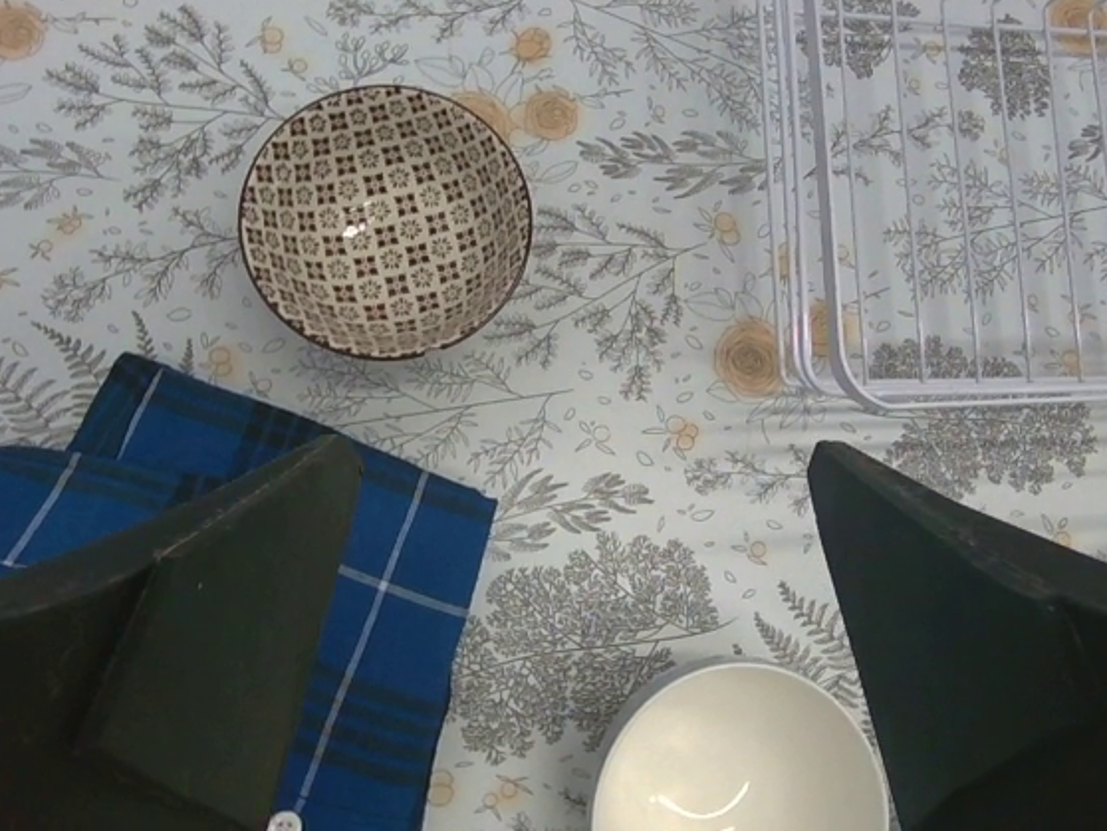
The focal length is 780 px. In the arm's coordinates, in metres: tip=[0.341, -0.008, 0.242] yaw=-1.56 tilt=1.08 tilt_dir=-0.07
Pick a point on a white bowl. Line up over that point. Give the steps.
White bowl: at (740, 752)
Going straight down, the gripper lands at: (515, 492)
Offset right in the picture: about 0.107 m
Offset up in the picture: about -0.119 m
Picture right, in the arm's axes = (cos(yaw), sin(yaw)) = (cos(-1.56), sin(-1.56)) = (0.011, -1.000)
Picture up, in the arm's axes = (-sin(yaw), cos(yaw)) = (1.000, 0.011)
Move = offset right * picture right + offset up * picture up = 0.107 * (0.011, -1.000) + (-0.119) * (1.000, 0.011) = (-0.118, -0.108) m
Goal = tip + move = (0.341, -0.008) + (-0.118, -0.108) = (0.223, -0.116) m
Distance to move = sqrt((-0.118)^2 + (-0.108)^2) = 0.160 m
Lined up to begin with (within 0.02 m)? 0.160 >= 0.02, so no
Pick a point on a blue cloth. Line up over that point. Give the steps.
Blue cloth: at (405, 597)
Going straight down, the gripper lands at: (515, 492)
Offset right in the picture: about -0.046 m
Offset up in the picture: about -0.045 m
Picture right, in the arm's axes = (cos(yaw), sin(yaw)) = (cos(-1.56), sin(-1.56)) = (0.011, -1.000)
Picture up, in the arm's axes = (-sin(yaw), cos(yaw)) = (1.000, 0.011)
Move = offset right * picture right + offset up * picture up = -0.046 * (0.011, -1.000) + (-0.045) * (1.000, 0.011) = (-0.046, 0.046) m
Goal = tip + move = (0.341, -0.008) + (-0.046, 0.046) = (0.295, 0.038) m
Distance to move = sqrt((-0.046)^2 + 0.046^2) = 0.065 m
Lined up to begin with (within 0.02 m)? 0.065 >= 0.02, so no
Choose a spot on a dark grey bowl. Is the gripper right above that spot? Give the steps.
Dark grey bowl: at (385, 221)
Going straight down, the gripper lands at: (515, 492)
Offset right in the picture: about -0.065 m
Offset up in the picture: about 0.125 m
Picture right, in the arm's axes = (cos(yaw), sin(yaw)) = (cos(-1.56), sin(-1.56)) = (0.011, -1.000)
Picture up, in the arm's axes = (-sin(yaw), cos(yaw)) = (1.000, 0.011)
Move = offset right * picture right + offset up * picture up = -0.065 * (0.011, -1.000) + 0.125 * (1.000, 0.011) = (0.124, 0.066) m
Goal = tip + move = (0.341, -0.008) + (0.124, 0.066) = (0.465, 0.058) m
Distance to move = sqrt(0.124^2 + 0.066^2) = 0.140 m
Lined up (within 0.02 m)? 0.140 >= 0.02, so no
